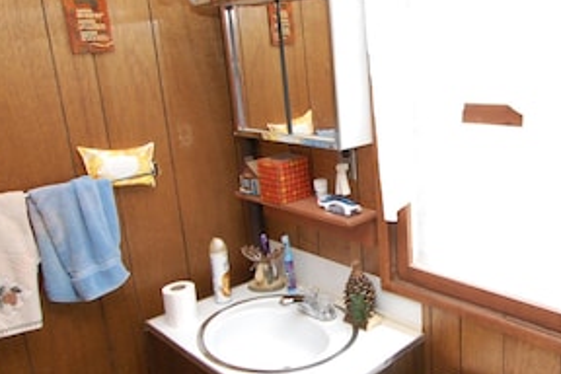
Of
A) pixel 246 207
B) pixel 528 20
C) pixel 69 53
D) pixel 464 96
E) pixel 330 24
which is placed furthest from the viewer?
pixel 246 207

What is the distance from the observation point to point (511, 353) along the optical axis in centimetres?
122

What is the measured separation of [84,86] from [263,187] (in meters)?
0.59

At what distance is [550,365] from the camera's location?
1.13 m

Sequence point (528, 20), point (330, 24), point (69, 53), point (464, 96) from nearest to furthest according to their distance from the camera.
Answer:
point (528, 20)
point (464, 96)
point (330, 24)
point (69, 53)

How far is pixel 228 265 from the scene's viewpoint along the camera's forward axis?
2024 mm

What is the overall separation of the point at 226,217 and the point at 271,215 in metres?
0.16

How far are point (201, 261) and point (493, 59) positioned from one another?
1.31 meters

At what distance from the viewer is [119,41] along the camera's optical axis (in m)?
1.76

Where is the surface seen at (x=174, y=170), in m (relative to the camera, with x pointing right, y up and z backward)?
(-0.33, 0.05, -1.91)

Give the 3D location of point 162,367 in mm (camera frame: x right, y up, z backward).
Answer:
(-345, -569, -1795)

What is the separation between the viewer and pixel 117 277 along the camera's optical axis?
1.74 meters

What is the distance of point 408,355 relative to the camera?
4.66 feet

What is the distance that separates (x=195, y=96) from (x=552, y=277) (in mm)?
1307

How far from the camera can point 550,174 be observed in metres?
1.03

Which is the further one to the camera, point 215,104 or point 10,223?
point 215,104

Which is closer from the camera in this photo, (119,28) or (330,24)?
(330,24)

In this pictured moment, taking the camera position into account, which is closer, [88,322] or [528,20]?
[528,20]

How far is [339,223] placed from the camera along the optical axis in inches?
59.7

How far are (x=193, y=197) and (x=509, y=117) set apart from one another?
3.90 feet

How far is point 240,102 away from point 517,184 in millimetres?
1017

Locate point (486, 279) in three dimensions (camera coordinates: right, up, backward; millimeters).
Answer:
(528, -241, -1267)

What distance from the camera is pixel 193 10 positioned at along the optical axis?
186 centimetres
